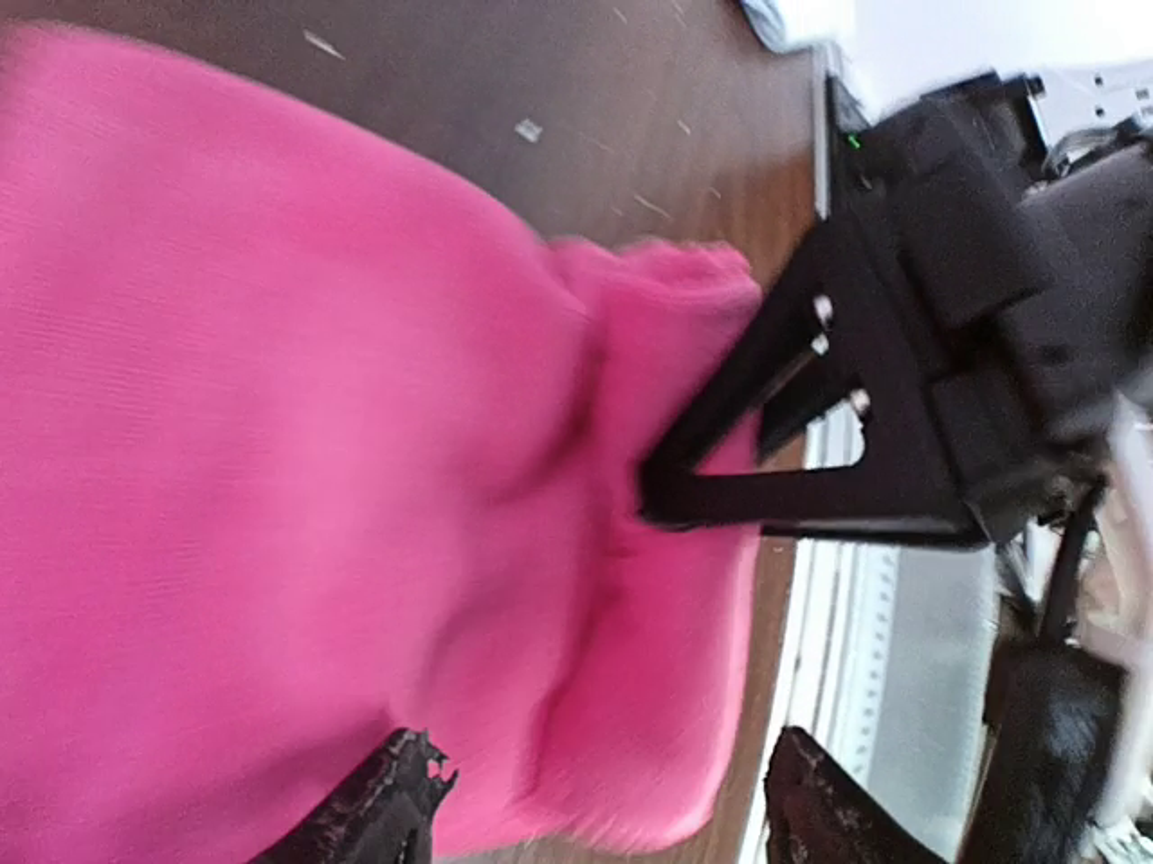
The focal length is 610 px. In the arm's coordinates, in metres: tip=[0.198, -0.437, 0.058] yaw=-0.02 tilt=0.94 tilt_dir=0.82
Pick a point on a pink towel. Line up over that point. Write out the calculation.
Pink towel: at (330, 422)
Going straight down, the gripper lands at: (464, 717)
Error right in the image ~ -0.034 m
Error up in the image ~ 0.061 m
Image right, in the arm's axes = (cos(yaw), sin(yaw)) = (cos(-0.02), sin(-0.02)) = (1.000, -0.020)
Image up, in the arm's axes = (-sin(yaw), cos(yaw)) = (0.020, 1.000)
Move = error right * image right + error up * image up = -0.034 * (1.000, -0.020) + 0.061 * (0.020, 1.000) = (-0.033, 0.062) m
New position = tip + move = (0.198, -0.437) + (-0.033, 0.062) = (0.165, -0.375) m
Length of the move = sqrt((-0.033)**2 + 0.062**2) = 0.070 m
Already lined up (within 0.02 m)? 0.070 >= 0.02, so no
